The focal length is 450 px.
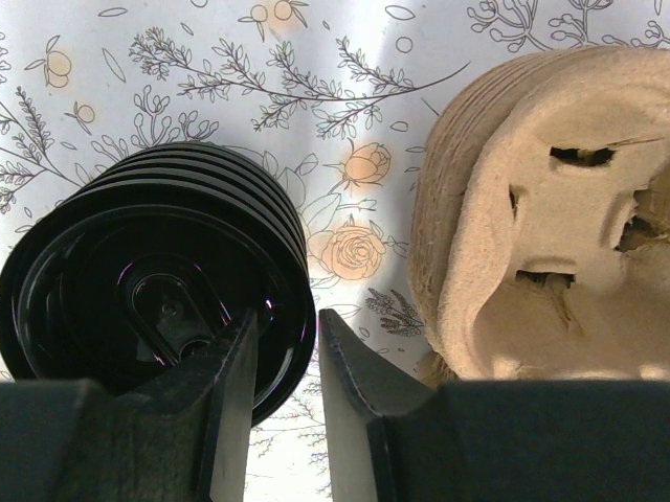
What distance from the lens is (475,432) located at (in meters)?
0.03

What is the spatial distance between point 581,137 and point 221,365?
12.2cm

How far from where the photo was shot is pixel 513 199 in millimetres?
160

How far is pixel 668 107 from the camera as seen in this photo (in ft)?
0.37

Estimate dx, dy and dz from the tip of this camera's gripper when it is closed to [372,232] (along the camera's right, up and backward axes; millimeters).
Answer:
(31, 28, -53)

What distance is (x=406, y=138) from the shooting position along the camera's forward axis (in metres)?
0.19

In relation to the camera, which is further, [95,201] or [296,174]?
[296,174]

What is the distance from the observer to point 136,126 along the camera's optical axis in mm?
177

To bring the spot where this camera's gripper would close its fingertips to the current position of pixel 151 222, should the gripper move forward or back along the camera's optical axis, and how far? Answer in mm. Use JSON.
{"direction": "back", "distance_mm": 19}

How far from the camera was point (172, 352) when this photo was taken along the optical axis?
144mm

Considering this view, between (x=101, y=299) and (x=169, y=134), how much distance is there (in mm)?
77

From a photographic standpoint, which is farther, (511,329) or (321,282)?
(321,282)

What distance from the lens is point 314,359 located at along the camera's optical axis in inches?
8.78

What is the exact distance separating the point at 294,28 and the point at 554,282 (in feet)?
0.45

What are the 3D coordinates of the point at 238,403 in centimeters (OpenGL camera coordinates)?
(-2.1, -3.3, -9.4)

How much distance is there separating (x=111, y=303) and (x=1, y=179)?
0.318 feet

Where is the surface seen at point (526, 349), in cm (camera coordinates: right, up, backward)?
(6.2, -3.2, -15.1)

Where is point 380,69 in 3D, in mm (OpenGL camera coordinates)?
(17, 71, -177)

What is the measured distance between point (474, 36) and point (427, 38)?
0.02 metres

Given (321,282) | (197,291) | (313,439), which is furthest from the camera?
(313,439)

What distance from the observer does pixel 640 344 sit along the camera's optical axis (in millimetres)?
158

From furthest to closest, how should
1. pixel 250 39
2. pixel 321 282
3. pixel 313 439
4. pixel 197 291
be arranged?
pixel 313 439, pixel 321 282, pixel 250 39, pixel 197 291

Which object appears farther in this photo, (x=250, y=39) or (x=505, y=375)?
(x=250, y=39)

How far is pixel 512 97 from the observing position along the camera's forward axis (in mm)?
114

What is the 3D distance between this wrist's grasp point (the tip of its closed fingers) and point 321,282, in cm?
6.0

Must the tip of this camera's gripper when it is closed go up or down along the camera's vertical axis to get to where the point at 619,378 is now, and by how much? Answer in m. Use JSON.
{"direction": "down", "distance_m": 0.020}
